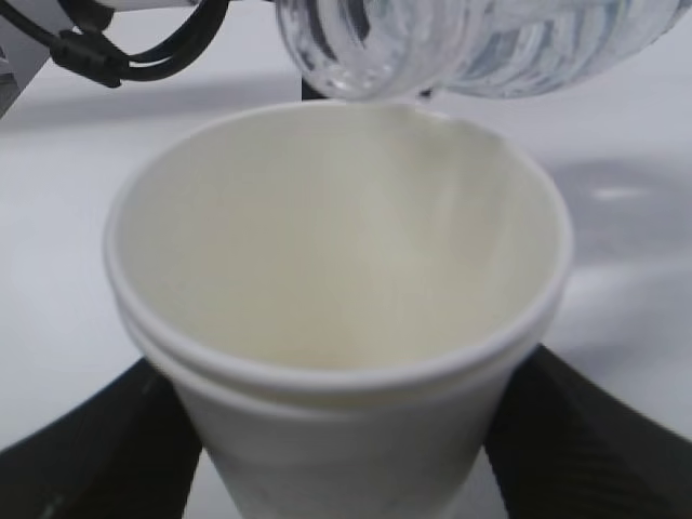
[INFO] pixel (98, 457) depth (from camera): 2.7 inches
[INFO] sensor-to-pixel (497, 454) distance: 4.1 inches
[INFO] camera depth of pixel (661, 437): 2.8 inches
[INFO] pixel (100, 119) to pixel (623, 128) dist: 12.9 inches
